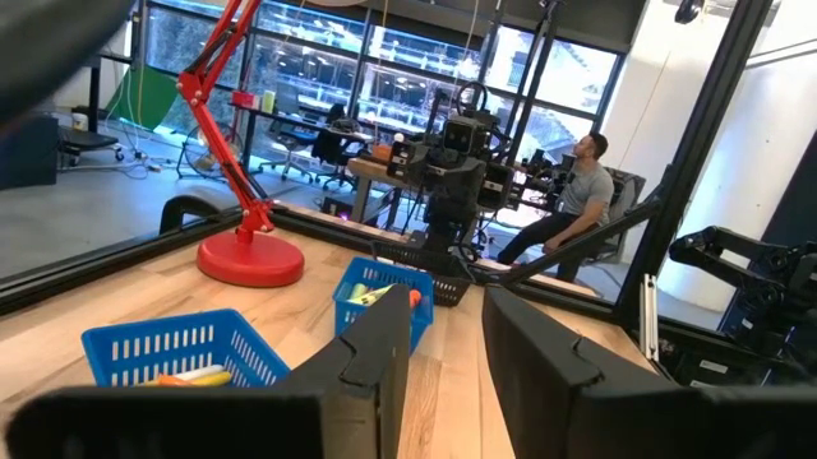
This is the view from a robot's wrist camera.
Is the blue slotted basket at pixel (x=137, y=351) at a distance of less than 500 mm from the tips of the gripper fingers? Yes
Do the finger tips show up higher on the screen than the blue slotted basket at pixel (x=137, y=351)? Yes
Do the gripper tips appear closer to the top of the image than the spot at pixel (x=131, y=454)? Yes
